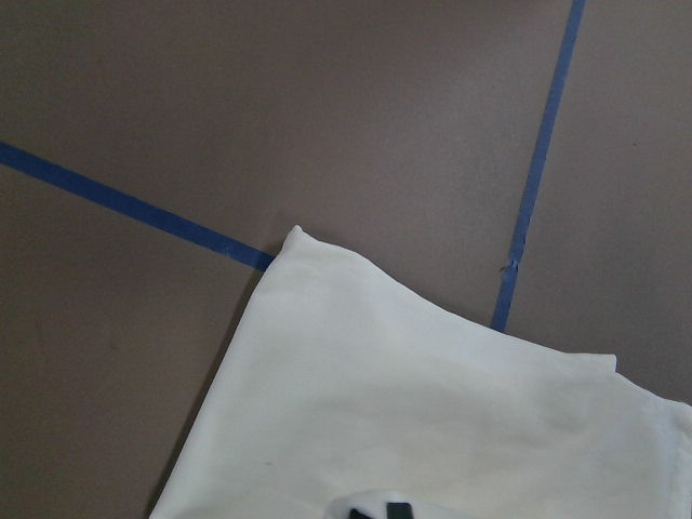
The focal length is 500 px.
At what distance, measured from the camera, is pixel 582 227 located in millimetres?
341

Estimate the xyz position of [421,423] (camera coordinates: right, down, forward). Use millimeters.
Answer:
(41, 89, 277)

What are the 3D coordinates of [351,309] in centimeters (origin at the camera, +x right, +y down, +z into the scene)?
(0.3, 2.6, 27.3)

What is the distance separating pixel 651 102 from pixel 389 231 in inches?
9.66

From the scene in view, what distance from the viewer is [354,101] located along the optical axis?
30.2 cm

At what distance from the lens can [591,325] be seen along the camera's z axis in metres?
0.330

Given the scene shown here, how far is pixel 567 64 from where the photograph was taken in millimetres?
358

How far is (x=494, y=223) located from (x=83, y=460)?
10.23 inches

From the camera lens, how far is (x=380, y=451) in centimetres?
26.7

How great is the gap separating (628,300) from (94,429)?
0.333 meters

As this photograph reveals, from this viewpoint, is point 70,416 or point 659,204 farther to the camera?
point 659,204

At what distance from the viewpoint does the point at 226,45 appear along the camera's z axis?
0.918 feet

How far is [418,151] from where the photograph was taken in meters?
0.311

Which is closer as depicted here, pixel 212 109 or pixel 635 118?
pixel 212 109

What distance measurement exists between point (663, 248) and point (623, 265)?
1.62 inches

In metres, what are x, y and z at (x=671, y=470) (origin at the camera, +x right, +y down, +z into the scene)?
(0.212, 0.136, 0.325)

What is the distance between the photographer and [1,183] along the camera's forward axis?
0.236 meters

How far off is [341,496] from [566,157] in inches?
10.30

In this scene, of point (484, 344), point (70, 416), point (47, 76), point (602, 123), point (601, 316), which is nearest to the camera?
point (70, 416)

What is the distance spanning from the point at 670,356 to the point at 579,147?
15.8 centimetres

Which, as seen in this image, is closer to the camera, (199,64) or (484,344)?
(199,64)

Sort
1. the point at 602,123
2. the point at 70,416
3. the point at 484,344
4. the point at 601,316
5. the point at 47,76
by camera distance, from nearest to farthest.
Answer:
1. the point at 70,416
2. the point at 47,76
3. the point at 484,344
4. the point at 601,316
5. the point at 602,123

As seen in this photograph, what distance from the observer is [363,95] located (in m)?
0.304
